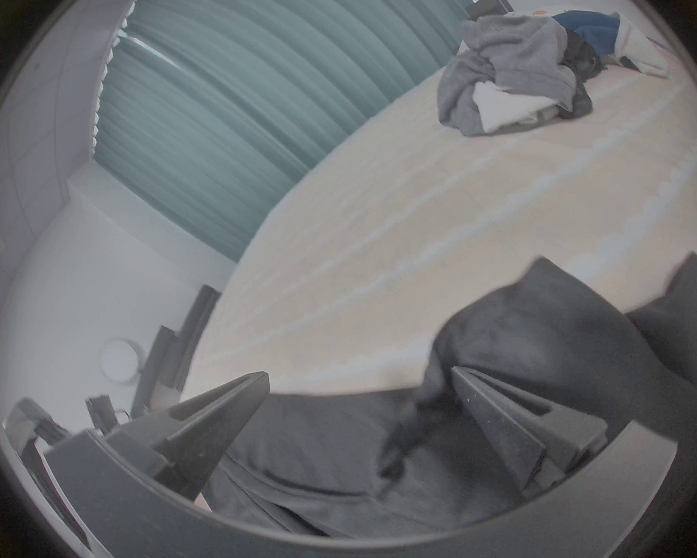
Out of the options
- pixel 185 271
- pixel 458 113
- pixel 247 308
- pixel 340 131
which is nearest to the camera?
pixel 458 113

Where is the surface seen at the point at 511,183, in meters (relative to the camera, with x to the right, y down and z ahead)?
(0.143, -0.083, 0.129)

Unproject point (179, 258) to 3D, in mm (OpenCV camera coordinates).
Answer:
(-1953, -224, 1841)

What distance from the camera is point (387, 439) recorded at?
0.100m

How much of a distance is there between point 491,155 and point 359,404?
26.9cm

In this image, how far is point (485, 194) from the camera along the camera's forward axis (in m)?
0.146

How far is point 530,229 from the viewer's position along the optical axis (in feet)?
0.341

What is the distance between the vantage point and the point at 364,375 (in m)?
0.145

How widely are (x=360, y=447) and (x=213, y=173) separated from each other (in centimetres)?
199.7

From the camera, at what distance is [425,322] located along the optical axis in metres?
0.134

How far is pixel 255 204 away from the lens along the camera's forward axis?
63.92 inches

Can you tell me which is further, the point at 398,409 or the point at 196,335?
the point at 196,335

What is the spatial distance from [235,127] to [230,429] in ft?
5.638

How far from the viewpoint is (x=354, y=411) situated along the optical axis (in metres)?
0.128

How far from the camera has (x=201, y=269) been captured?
6.578ft

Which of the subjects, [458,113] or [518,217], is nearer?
[518,217]

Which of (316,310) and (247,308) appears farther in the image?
(247,308)

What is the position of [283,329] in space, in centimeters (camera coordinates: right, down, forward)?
(-9.6, 7.4, 27.7)

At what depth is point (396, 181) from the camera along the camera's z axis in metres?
0.273

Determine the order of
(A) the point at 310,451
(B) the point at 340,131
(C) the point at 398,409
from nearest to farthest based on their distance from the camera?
(C) the point at 398,409, (A) the point at 310,451, (B) the point at 340,131

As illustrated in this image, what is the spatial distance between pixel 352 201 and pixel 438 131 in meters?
0.197

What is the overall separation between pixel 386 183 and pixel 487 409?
0.308m

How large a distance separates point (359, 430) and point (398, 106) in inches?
36.80
